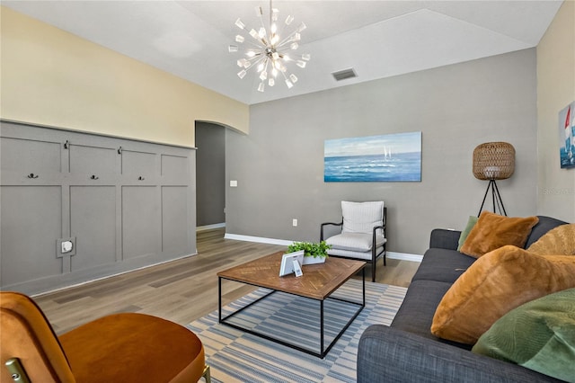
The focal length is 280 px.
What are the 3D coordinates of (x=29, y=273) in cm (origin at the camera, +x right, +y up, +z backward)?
(-258, -82, -278)

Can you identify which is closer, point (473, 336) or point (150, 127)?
point (473, 336)

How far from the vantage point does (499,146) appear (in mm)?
3248

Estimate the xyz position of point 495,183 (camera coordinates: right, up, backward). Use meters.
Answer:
(2.69, 0.10, -3.61)

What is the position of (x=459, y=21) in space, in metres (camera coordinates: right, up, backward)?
(2.03, 2.01, -3.29)

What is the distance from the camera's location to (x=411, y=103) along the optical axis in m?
4.11

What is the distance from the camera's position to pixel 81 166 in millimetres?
3170

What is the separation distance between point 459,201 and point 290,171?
2734 mm

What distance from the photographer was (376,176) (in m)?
4.33

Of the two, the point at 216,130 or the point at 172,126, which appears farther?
the point at 216,130

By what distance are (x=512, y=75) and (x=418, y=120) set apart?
1.16 metres

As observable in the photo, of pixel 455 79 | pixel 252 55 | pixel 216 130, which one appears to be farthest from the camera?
pixel 216 130

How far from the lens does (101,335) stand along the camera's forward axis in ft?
3.95

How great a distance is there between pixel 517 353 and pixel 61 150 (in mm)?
3893

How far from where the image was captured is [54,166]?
2.95 meters

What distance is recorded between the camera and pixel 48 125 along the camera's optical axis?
289 centimetres

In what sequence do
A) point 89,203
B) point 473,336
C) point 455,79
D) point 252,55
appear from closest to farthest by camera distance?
point 473,336 < point 252,55 < point 89,203 < point 455,79

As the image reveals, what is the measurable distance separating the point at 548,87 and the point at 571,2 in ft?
2.91

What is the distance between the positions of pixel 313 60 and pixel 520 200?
341 centimetres

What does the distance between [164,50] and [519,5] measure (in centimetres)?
408

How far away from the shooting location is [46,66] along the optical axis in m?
2.91

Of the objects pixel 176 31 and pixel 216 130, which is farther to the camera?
pixel 216 130

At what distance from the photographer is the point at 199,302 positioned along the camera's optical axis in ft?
8.70
